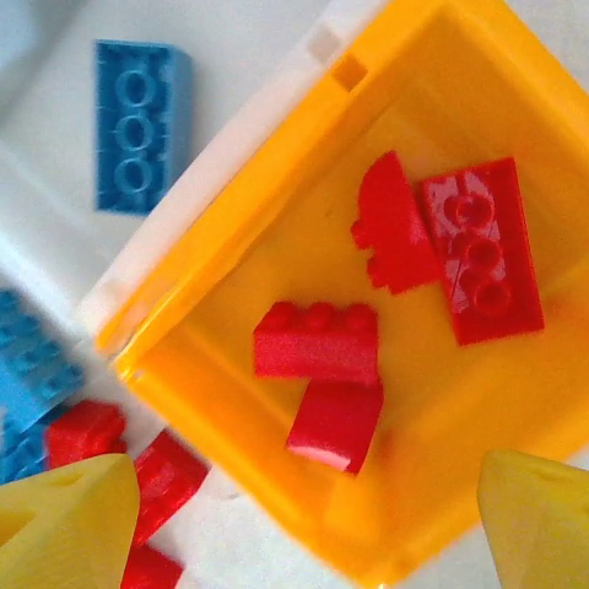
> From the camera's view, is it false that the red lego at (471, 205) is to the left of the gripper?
Yes.
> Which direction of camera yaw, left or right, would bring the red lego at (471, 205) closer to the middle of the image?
Right.
